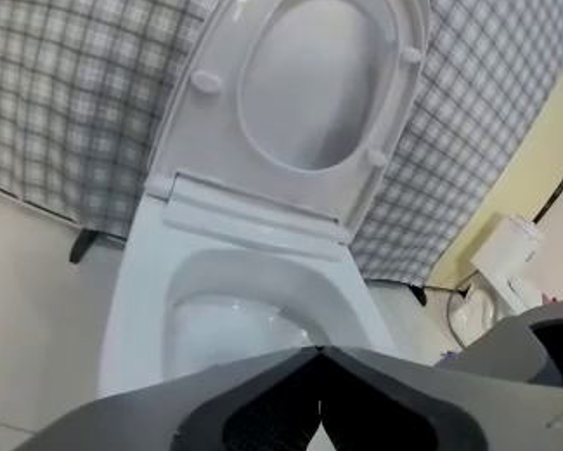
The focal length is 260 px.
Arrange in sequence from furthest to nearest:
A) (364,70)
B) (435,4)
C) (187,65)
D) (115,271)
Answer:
(115,271), (435,4), (364,70), (187,65)

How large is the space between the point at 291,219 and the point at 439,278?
1250mm

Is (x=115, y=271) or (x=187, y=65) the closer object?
(x=187, y=65)

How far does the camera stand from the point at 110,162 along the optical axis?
620 mm

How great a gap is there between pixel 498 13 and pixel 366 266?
1.057 metres

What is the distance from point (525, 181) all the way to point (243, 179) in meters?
1.445

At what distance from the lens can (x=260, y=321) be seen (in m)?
0.468

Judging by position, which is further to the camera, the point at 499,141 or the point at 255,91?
the point at 499,141

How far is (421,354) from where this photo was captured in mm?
950

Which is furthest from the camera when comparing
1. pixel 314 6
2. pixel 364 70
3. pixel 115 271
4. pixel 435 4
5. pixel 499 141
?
pixel 499 141

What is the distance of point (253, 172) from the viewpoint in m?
0.399

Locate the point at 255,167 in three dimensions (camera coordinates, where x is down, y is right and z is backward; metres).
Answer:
(-0.089, -0.040, -0.394)

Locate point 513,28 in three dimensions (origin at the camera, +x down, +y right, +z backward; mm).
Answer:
(-656, 766, -541)

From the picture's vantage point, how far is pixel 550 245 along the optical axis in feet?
3.992

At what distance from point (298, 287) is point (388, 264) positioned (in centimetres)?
81.7

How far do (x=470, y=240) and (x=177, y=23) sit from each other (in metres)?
1.495

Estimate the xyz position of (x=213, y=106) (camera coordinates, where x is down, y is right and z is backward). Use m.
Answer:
(-0.161, -0.095, -0.335)

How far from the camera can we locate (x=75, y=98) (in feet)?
1.673

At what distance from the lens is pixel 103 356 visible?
0.608ft

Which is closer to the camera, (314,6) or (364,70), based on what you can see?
(314,6)

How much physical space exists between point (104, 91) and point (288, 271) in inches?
23.34

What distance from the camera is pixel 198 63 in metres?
0.299

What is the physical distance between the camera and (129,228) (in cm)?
73.9
